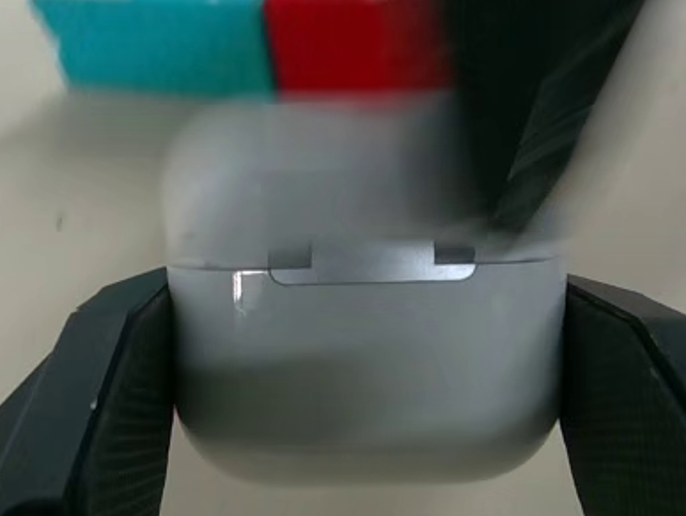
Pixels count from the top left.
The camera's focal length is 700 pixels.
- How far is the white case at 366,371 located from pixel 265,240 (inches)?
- roughly 0.8 in
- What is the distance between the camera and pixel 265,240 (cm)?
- roughly 8.2 cm
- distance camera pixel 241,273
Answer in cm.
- roughly 8.3 cm
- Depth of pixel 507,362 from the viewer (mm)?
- roughly 84 mm
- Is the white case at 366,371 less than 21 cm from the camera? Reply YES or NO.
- YES
